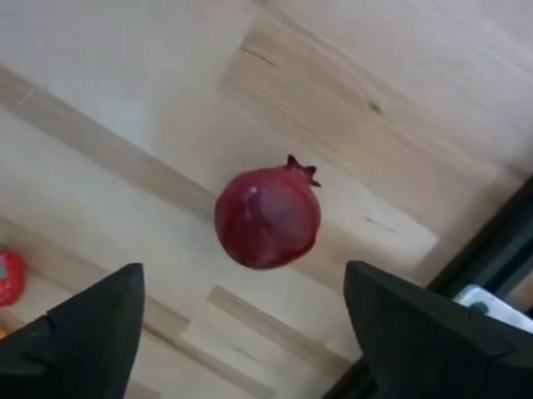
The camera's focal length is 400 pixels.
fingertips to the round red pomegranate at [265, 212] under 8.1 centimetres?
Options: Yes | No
Yes

